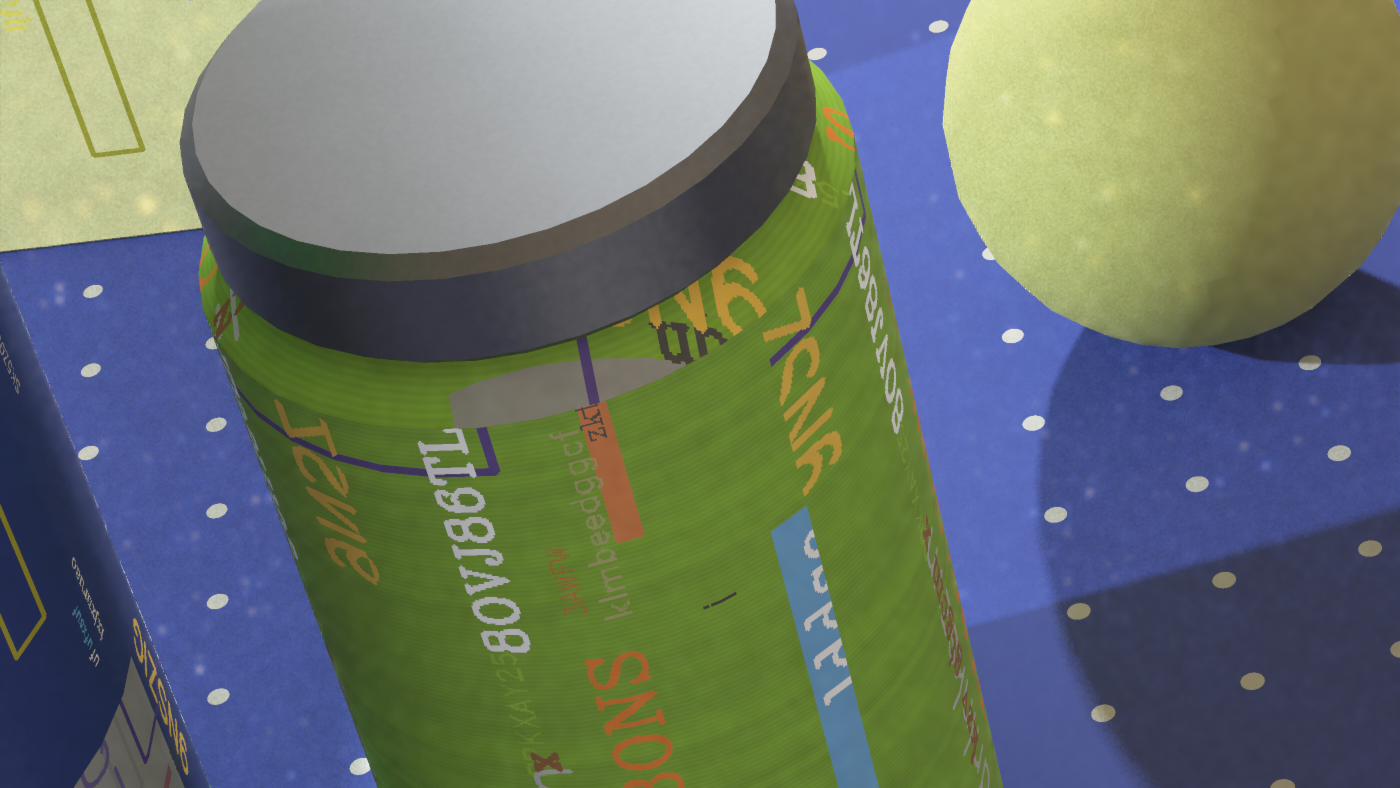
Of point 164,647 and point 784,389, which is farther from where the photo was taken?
point 164,647

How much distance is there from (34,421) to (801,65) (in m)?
0.09

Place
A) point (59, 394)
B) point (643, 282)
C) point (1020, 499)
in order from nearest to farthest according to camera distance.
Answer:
1. point (643, 282)
2. point (1020, 499)
3. point (59, 394)

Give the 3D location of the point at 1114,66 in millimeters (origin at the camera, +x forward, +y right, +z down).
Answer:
(571, 55, -44)

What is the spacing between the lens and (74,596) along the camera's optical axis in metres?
0.45

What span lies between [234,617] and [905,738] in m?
0.14

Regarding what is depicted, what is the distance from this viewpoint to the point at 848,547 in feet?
1.57

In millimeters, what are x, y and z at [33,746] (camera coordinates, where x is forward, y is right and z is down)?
(447, -70, 37)

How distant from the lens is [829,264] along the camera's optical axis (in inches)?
18.17

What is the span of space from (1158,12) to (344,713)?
5.82 inches

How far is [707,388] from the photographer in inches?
17.83

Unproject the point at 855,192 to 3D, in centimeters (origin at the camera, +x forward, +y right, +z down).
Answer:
(46.9, 1.7, -2.2)

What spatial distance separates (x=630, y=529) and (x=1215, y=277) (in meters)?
0.14

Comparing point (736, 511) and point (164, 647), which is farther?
point (164, 647)

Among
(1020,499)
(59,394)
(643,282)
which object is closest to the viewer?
(643,282)

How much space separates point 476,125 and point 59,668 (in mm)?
72

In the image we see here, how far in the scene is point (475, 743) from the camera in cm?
48.4

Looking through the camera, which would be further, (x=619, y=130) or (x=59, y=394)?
(x=59, y=394)

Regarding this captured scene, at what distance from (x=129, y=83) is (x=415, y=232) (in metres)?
0.23

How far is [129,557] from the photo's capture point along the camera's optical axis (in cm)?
62.7

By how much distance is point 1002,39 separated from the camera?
1.912ft

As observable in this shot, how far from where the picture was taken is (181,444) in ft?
2.12

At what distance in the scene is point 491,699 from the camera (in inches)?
18.80
